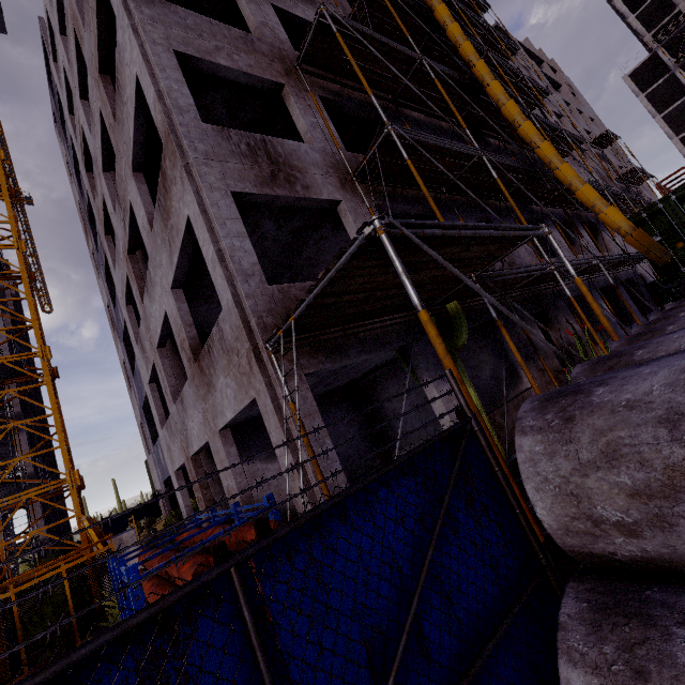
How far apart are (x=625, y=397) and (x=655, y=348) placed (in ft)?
4.45

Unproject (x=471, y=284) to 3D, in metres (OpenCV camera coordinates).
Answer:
(1.37, -0.62, 3.62)

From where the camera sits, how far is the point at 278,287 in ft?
21.2

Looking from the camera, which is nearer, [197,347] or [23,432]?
[197,347]

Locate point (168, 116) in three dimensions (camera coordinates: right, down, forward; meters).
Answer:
(-3.57, -4.64, 7.03)

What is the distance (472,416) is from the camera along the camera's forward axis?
268 cm

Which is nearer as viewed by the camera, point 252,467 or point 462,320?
point 462,320

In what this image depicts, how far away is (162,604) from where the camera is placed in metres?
1.32

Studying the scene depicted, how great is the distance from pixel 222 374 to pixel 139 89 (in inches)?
281

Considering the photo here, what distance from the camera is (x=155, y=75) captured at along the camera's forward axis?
731cm

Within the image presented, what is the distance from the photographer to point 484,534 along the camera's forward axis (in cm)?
236

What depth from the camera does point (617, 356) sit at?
126 inches

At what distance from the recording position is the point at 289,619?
1.57 metres

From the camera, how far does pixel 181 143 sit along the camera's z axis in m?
6.89

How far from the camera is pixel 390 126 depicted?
7.73m

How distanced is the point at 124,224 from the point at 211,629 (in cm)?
1419

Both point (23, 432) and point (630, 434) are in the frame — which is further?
point (23, 432)

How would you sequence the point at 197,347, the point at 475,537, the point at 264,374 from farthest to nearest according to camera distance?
the point at 197,347 → the point at 264,374 → the point at 475,537

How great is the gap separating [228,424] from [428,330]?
623 cm

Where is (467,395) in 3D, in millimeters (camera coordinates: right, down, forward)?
(1047, 445, 2877)

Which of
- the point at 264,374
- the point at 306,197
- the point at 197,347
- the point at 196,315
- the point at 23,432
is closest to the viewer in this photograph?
the point at 264,374

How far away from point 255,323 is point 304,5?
525 inches

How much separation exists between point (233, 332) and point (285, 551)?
16.5ft
